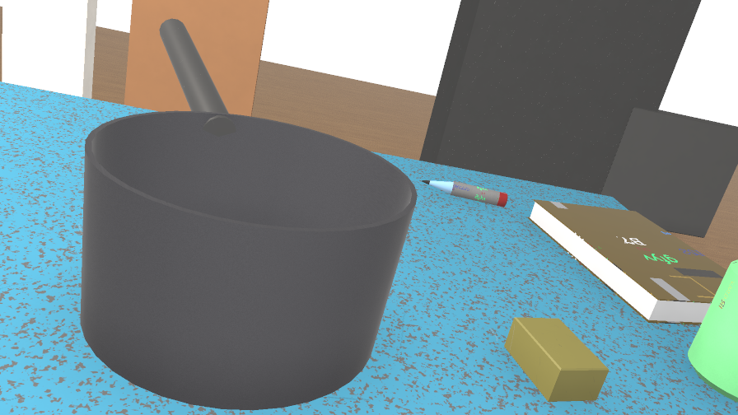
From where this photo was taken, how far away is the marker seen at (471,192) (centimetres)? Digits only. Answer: 64.4
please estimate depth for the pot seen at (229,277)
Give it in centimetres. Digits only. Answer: 26.1
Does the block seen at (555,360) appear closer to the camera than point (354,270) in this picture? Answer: no
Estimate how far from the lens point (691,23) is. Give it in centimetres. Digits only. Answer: 254.3
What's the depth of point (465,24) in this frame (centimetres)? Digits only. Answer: 258.6
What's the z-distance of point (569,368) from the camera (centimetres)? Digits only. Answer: 34.4
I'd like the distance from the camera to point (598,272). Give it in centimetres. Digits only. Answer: 53.3
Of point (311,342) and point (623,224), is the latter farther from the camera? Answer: yes
